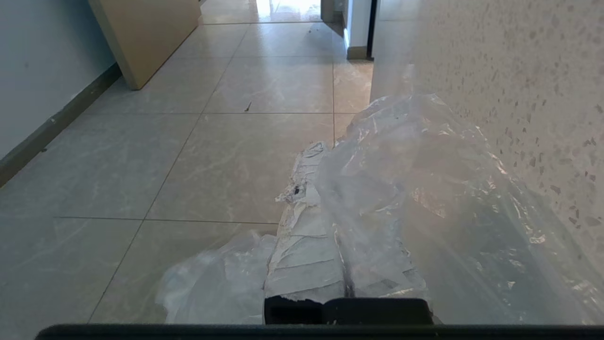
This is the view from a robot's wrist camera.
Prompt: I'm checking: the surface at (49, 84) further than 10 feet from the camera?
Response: no

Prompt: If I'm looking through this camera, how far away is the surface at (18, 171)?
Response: 3.8 feet

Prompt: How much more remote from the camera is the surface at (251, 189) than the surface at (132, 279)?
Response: 0.8 feet

